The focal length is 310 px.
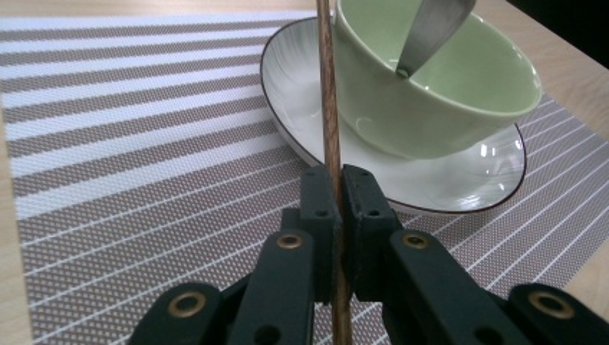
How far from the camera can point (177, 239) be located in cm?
14.1

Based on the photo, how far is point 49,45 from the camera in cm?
19.1

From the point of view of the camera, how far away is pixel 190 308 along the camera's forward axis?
55 millimetres

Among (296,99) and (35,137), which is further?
(296,99)

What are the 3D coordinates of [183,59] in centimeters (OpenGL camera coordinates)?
(-8.4, 7.8, -21.4)

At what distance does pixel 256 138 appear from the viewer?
18.9cm

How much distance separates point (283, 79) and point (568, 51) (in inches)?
19.13

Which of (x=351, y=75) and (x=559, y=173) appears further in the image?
(x=559, y=173)

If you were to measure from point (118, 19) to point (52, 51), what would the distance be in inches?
2.11

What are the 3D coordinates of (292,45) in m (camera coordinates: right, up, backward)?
(-0.009, 0.090, -0.221)

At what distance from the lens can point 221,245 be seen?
14.5 cm

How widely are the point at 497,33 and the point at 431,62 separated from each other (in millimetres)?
43

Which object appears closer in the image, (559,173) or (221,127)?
(221,127)

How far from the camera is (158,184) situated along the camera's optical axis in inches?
6.09

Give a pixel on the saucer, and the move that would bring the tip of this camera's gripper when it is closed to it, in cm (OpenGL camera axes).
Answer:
(460,178), offset (9.1, 0.3, -8.8)

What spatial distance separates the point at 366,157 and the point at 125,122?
141 mm

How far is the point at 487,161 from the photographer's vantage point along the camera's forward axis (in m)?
0.208

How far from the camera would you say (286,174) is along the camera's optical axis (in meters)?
0.179
